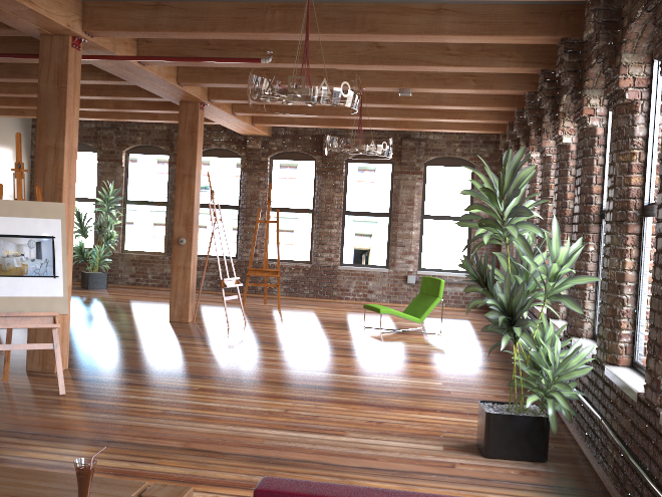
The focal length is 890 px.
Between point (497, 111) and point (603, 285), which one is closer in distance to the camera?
point (603, 285)

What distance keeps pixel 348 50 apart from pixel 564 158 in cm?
239

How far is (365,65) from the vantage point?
9.09 metres

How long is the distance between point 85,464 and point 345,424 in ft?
13.7

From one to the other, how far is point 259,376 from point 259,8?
3.42 meters

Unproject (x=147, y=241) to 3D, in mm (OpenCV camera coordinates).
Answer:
(-3661, -141, 17575)

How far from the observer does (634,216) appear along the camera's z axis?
5.83 metres

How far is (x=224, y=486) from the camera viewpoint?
4.99 metres

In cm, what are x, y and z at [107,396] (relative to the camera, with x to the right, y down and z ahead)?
(-183, 121, 719)

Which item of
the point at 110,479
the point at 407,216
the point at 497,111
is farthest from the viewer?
the point at 407,216

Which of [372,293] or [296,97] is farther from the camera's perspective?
[372,293]

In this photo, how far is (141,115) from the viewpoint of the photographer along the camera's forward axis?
50.5ft

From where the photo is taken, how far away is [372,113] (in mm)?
13452

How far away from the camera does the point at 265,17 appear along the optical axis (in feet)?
25.2

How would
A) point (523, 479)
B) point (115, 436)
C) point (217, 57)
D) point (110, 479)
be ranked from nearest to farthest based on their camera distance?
point (110, 479), point (523, 479), point (115, 436), point (217, 57)

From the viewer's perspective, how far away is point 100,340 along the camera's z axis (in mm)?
10185

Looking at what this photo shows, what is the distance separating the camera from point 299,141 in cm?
1696

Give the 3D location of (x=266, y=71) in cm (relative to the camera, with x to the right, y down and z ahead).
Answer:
(-44, -120, 602)

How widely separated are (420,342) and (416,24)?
207 inches

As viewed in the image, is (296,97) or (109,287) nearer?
(296,97)

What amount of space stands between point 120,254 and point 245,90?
6.51 meters

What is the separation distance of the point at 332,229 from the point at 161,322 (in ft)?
18.0

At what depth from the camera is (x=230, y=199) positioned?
684 inches
